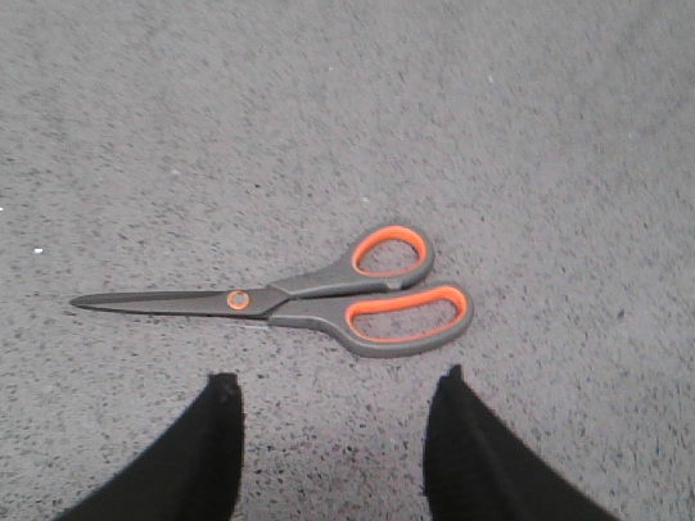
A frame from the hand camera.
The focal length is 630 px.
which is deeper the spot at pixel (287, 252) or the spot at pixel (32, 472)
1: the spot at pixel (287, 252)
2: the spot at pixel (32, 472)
1
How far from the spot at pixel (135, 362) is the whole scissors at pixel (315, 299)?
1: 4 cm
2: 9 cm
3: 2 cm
2
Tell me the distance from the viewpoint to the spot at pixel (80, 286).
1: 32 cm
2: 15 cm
1
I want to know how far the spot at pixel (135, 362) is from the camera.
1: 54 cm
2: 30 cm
2
